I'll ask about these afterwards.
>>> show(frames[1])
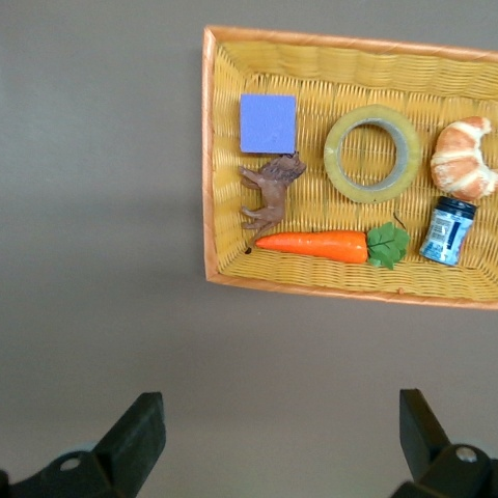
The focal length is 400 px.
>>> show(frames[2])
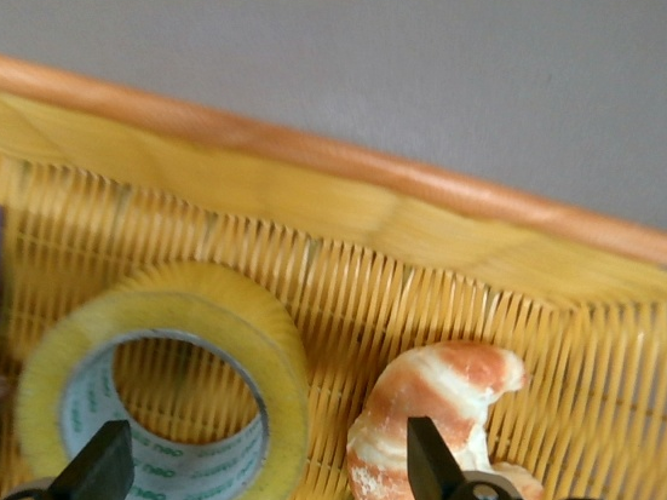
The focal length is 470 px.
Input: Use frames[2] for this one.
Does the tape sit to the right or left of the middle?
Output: left
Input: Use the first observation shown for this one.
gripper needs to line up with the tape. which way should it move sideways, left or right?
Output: right
